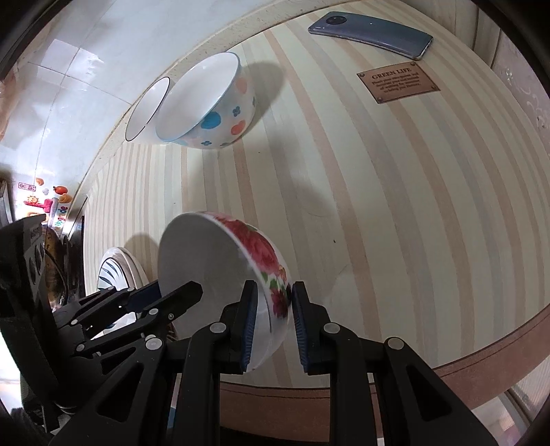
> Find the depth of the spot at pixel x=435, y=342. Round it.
0.10m
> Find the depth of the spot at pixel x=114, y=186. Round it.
0.36m
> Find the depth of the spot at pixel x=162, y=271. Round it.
0.15m
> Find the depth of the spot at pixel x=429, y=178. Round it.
0.12m
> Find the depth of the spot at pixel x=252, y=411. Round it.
0.16m
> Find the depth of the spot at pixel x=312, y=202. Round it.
0.16m
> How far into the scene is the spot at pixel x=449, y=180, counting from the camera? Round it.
0.11m
